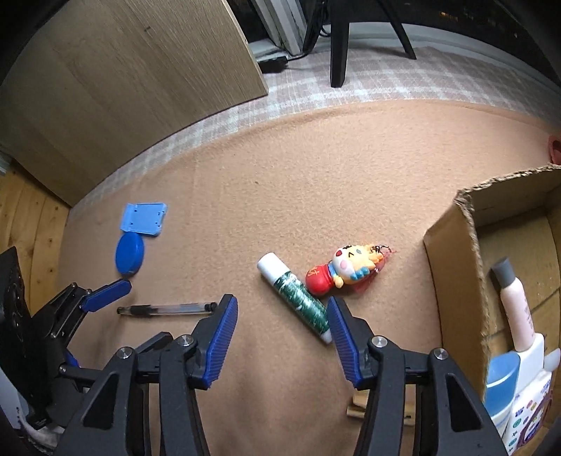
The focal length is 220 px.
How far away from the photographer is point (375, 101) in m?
0.171

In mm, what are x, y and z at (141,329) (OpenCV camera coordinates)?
(-154, 96, 189)

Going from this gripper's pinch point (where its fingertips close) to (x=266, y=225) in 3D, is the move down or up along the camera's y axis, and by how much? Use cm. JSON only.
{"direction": "up", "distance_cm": 5.0}

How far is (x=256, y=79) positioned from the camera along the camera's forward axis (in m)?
0.198

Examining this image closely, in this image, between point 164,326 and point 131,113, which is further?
point 131,113

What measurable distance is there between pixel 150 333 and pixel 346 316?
0.659ft

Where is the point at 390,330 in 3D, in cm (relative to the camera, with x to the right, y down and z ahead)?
(7.4, 6.0, 12.5)

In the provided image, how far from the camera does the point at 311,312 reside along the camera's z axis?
0.427 ft

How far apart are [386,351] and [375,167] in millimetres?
139

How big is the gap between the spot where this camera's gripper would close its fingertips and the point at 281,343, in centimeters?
4.0

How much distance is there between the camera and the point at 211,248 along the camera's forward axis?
0.597 feet

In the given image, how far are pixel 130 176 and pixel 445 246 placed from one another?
1.253 ft

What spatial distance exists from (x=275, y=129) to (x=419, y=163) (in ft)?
0.455

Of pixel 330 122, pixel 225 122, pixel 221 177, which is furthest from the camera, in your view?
pixel 225 122

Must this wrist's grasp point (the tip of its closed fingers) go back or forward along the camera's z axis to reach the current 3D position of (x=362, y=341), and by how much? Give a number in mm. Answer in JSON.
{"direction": "back", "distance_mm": 54}

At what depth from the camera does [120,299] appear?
210mm

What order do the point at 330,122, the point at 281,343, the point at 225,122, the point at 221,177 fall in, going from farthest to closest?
1. the point at 225,122
2. the point at 221,177
3. the point at 330,122
4. the point at 281,343

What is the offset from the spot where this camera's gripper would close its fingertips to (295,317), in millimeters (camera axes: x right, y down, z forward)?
(9, 17, 18)

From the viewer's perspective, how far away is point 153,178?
0.779 feet

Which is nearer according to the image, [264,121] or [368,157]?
[368,157]

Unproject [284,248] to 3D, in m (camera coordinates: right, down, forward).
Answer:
(0.002, 0.004, 0.162)

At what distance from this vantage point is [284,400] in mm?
133

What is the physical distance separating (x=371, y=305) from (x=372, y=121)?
16.1 centimetres

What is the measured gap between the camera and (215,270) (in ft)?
0.576

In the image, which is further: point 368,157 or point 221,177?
point 221,177

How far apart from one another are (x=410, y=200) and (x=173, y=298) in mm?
221

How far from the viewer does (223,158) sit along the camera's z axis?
20.5cm
